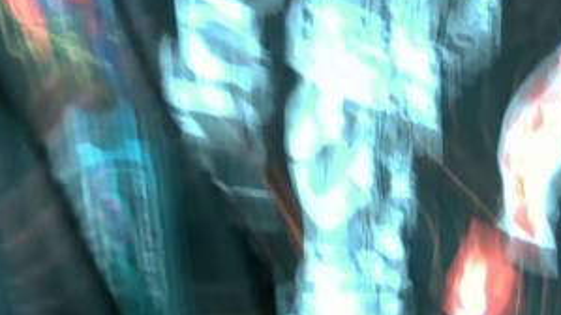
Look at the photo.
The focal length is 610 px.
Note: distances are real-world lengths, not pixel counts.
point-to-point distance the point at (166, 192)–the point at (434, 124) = 8.7 cm.
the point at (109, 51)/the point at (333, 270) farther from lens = The point at (333, 270).
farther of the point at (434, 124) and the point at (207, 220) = The point at (434, 124).
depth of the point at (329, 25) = 17.4 cm.
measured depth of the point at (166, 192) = 16.2 cm.
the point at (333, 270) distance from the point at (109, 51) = 9.2 cm.
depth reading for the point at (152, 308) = 16.5 cm.
